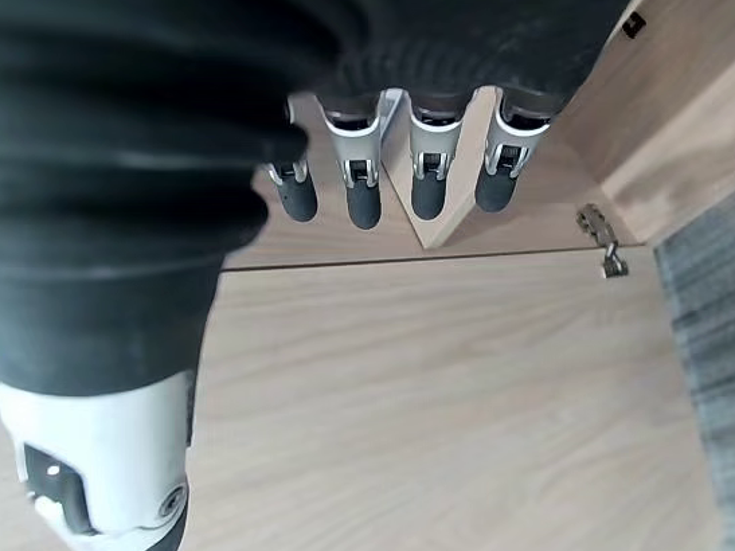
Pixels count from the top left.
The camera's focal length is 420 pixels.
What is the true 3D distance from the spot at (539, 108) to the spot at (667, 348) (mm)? around 580 mm
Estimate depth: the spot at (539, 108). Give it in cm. around 12.6 cm
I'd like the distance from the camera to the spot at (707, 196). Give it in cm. around 54.7 cm
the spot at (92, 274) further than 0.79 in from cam yes
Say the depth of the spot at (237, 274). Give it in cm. around 28.5 cm
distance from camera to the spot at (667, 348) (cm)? around 57.1 cm
